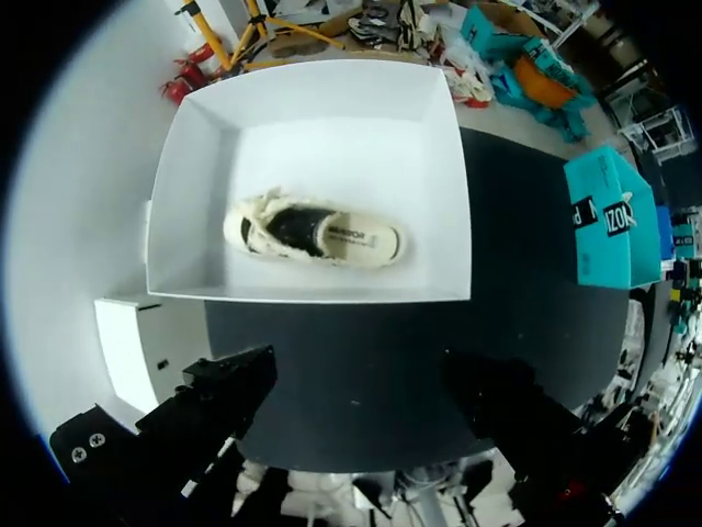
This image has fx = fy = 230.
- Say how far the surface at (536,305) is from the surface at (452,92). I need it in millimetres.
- 1292 millimeters
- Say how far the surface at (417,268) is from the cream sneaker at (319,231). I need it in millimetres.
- 162 millimeters
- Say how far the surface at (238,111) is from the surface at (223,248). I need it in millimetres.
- 242 millimeters
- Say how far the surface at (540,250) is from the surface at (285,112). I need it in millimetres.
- 531 millimeters
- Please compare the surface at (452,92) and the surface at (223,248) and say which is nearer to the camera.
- The surface at (223,248)
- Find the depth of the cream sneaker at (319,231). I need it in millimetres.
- 259 millimeters
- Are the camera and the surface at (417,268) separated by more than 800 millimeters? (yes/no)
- No
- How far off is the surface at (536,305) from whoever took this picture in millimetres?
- 355 millimeters
